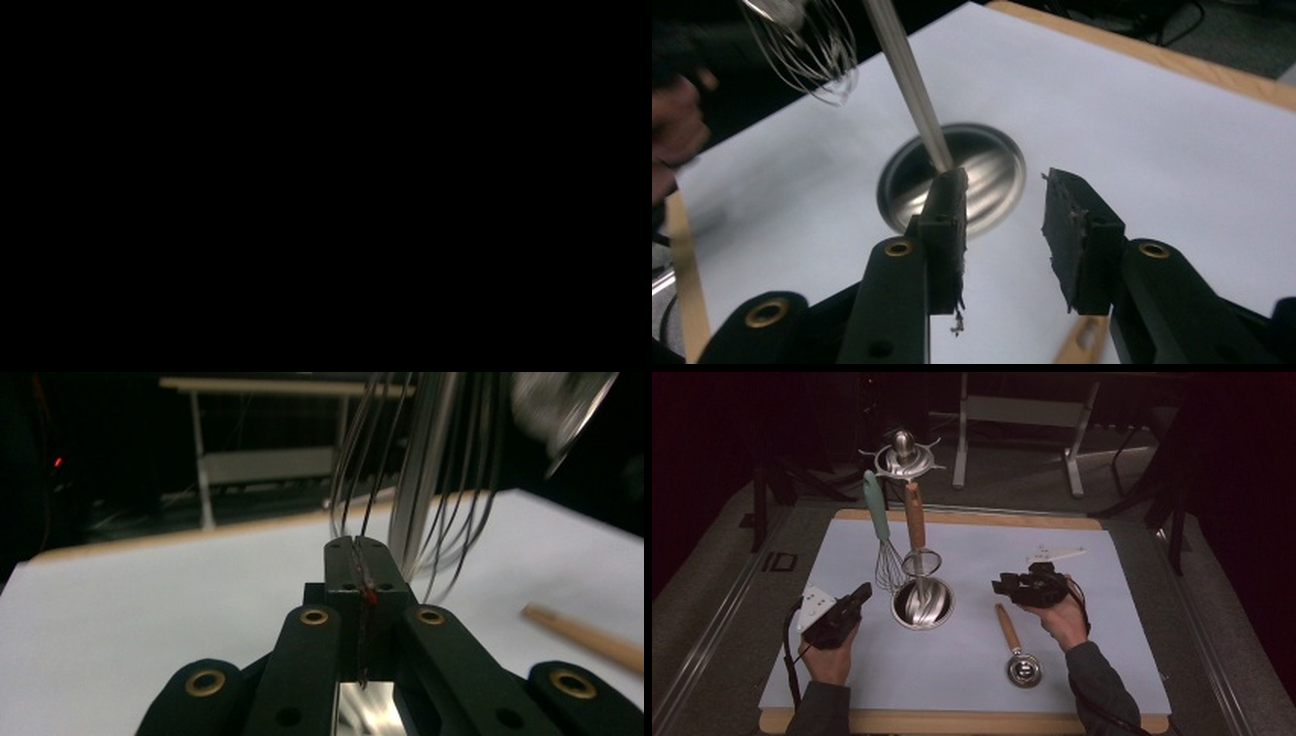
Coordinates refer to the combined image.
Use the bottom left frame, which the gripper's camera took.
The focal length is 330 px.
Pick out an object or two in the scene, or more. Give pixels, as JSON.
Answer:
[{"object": "whisk wires", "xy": [380, 463]}]

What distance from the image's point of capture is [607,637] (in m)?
0.29

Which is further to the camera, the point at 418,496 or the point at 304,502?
the point at 304,502

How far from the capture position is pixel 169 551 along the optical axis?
390 mm

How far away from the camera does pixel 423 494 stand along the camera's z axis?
0.588 feet

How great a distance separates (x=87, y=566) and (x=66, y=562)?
0.089ft

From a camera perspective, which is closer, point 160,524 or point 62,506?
point 62,506

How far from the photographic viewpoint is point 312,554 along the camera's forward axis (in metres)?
0.41

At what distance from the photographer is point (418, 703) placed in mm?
71

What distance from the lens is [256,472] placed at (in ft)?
5.69

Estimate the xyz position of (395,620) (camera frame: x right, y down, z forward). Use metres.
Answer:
(0.018, 0.016, 0.082)

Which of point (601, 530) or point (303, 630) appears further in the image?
point (601, 530)

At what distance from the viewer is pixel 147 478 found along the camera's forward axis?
1.56 metres

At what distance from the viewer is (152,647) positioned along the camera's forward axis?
0.27 meters

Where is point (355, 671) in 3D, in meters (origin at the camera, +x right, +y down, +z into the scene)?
(0.009, 0.031, 0.086)

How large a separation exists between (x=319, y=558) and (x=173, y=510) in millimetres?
1767

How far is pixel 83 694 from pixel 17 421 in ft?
4.05

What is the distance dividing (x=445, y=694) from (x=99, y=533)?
6.450ft
